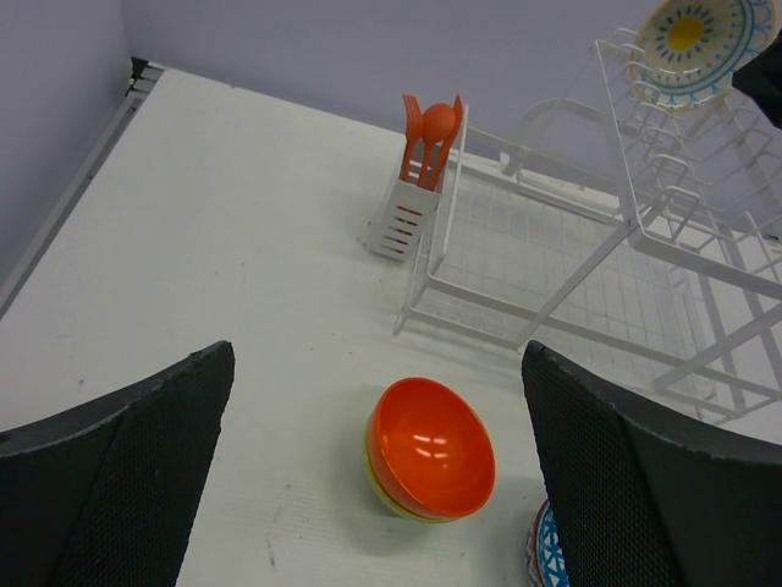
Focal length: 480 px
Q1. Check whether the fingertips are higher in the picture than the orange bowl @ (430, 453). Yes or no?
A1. Yes

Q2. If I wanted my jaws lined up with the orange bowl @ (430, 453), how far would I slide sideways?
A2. 35 mm right

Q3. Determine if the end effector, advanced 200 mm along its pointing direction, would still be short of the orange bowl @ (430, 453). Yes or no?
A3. No

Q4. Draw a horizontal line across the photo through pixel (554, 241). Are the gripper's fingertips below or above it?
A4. Below

